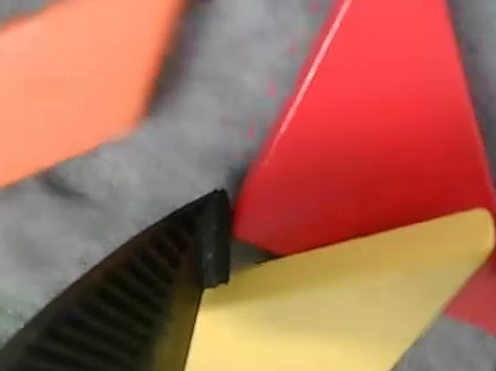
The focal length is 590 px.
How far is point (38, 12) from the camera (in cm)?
10.5
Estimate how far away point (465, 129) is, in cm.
11.1
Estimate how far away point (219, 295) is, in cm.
12.2
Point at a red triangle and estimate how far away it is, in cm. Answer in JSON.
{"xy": [386, 105], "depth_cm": 11.0}
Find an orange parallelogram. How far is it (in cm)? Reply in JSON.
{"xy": [51, 93], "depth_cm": 10.8}
